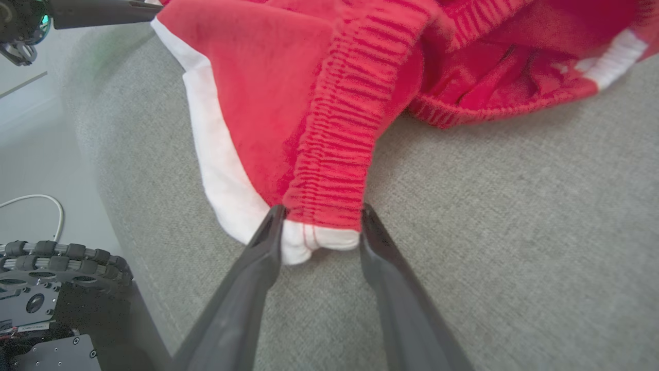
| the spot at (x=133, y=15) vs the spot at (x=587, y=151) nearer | the spot at (x=587, y=151) |
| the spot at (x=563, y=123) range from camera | 0.10 m |
